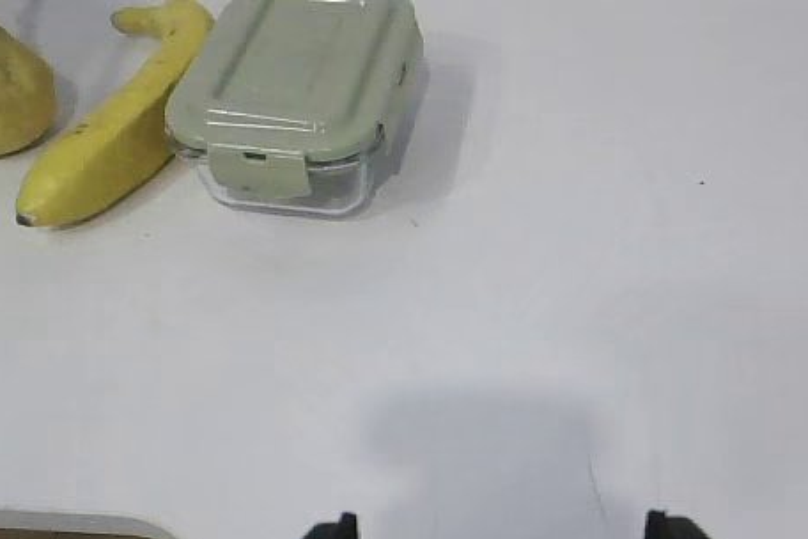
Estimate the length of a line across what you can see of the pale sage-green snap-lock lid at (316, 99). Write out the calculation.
Real size ~ 11.1 cm
Edge pixels: (169, 99), (406, 99)
Size in the image = 406 - 169 = 237 px
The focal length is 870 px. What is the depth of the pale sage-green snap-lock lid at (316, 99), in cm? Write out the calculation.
Distance from the camera = focal length * real size / size in the image = 870 * 11.1 / 237 = 40.7 cm
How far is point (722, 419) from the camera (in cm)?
38.2
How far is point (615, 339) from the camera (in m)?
0.41
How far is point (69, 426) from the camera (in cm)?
37.2
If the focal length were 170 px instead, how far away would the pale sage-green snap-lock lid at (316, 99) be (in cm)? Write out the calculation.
Distance from the camera = focal length * real size / size in the image = 170 * 11.1 / 237 = 8.0 cm
